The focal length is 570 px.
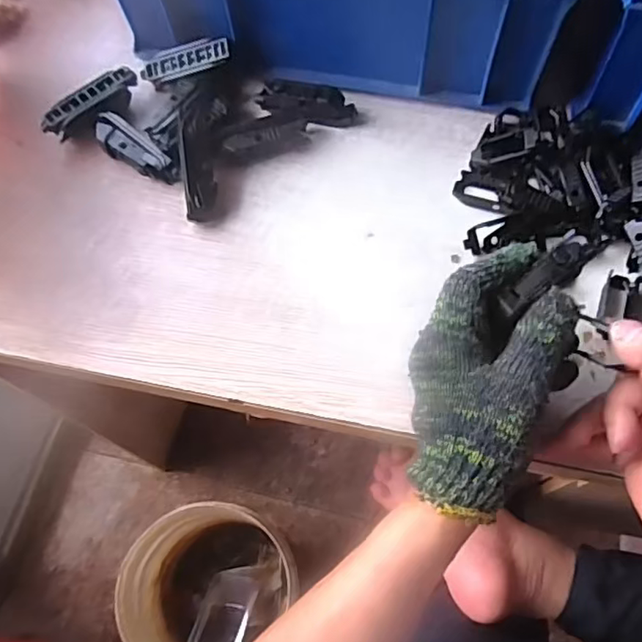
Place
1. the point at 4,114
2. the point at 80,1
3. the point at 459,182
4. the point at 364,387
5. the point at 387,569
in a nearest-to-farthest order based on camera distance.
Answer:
the point at 387,569
the point at 364,387
the point at 459,182
the point at 4,114
the point at 80,1

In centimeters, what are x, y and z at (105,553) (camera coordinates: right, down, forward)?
(-41.8, 45.8, 107.7)

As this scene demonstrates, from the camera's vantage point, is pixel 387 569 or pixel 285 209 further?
pixel 285 209

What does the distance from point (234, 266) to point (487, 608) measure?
350 millimetres

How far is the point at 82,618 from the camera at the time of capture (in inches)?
40.75

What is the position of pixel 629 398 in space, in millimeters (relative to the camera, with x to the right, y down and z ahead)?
(173, 44, 306)

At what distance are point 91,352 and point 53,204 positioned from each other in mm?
131

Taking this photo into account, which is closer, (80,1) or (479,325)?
(479,325)

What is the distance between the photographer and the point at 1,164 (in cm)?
48.2

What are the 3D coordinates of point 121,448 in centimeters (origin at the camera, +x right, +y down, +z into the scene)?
(-39.9, 26.2, 114.0)

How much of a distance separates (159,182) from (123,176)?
30 millimetres

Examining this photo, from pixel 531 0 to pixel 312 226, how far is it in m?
0.200

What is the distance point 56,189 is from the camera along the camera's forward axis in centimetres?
47.0

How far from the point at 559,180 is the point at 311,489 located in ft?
2.779

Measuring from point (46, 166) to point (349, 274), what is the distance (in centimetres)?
25.3

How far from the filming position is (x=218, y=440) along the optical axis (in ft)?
3.729

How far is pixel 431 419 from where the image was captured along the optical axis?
12.12 inches

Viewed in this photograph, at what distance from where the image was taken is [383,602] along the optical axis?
0.966ft

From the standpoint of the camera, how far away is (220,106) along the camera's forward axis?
0.469 metres

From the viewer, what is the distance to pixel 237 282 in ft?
1.387

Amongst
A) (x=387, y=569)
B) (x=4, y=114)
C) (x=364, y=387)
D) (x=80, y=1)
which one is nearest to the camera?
(x=387, y=569)

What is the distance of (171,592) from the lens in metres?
0.939

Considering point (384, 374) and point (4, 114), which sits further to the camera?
point (4, 114)
